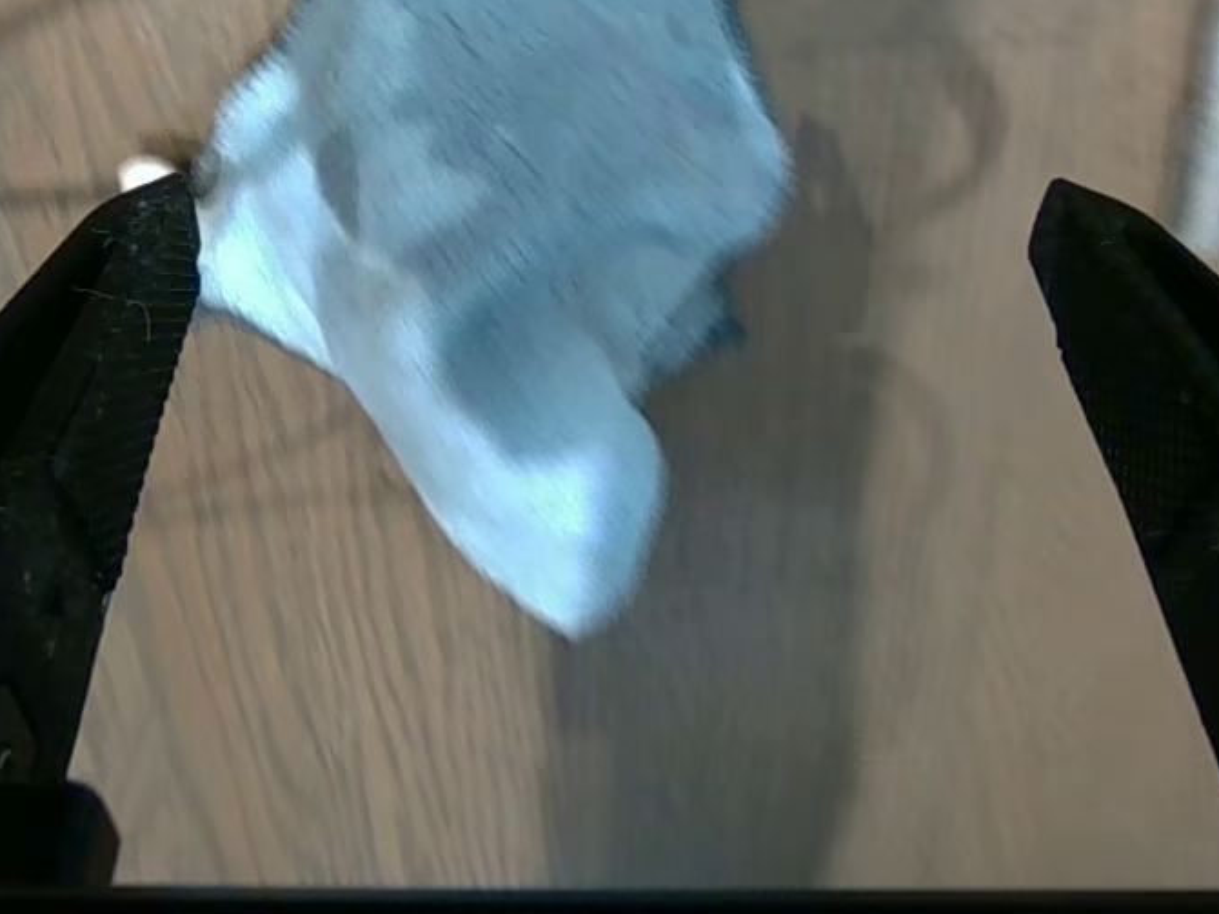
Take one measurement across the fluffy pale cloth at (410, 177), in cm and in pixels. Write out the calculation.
True size ≈ 12.6 cm
Edge pixels: (223, 105), (725, 299)
Size in pixels = √((725 − 223)² + (299 − 105)²) = 538 px
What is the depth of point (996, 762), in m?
0.389
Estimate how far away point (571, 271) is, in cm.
21.9
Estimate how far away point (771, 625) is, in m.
0.359
